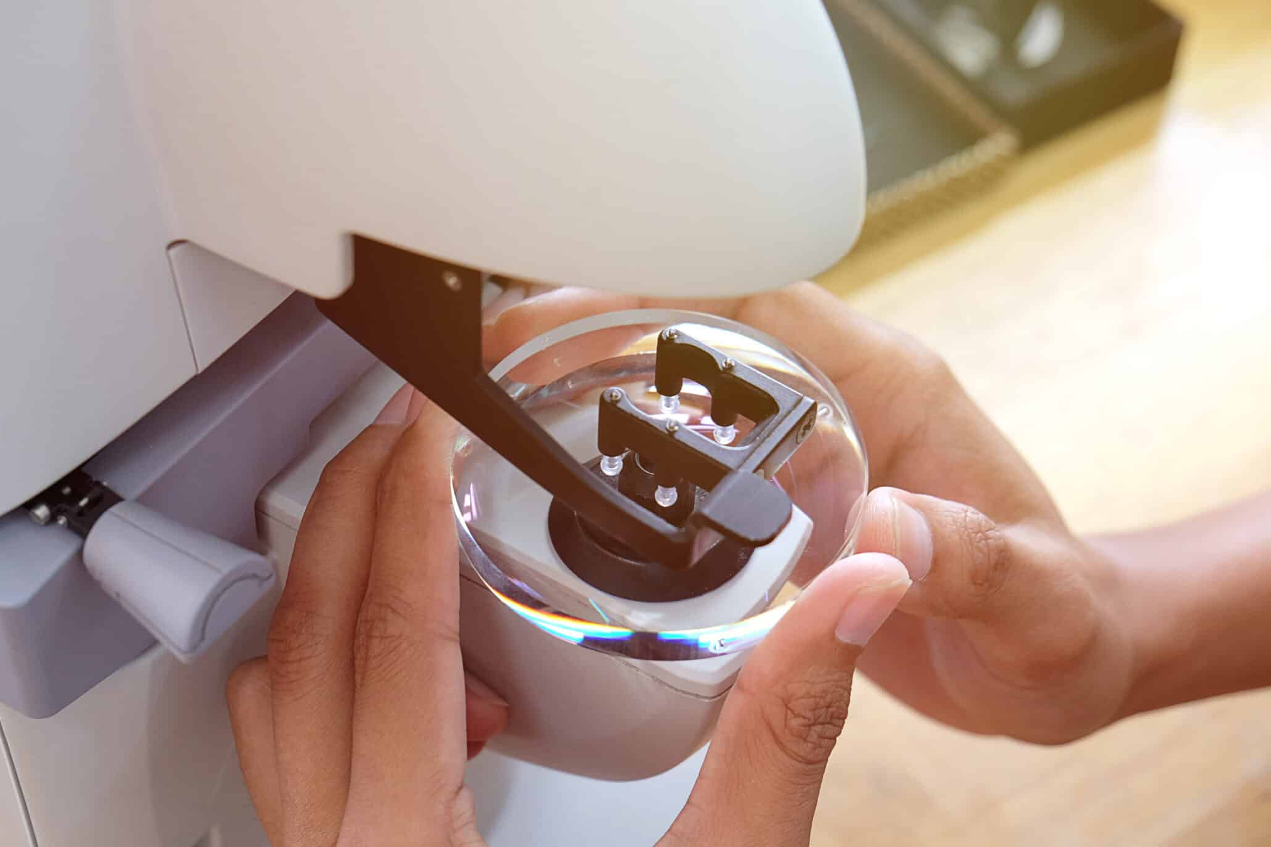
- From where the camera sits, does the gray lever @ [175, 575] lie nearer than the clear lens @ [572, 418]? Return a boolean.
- True
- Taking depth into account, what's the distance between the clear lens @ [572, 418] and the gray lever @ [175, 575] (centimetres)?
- roughly 9.2 centimetres
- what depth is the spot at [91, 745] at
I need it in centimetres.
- Somewhere near 39.9 centimetres.
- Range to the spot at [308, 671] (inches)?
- I'd estimate 15.6 inches.
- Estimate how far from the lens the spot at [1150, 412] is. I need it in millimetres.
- The camera is 607 millimetres from the spot at [1150, 412].
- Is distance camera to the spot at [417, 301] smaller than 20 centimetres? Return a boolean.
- False
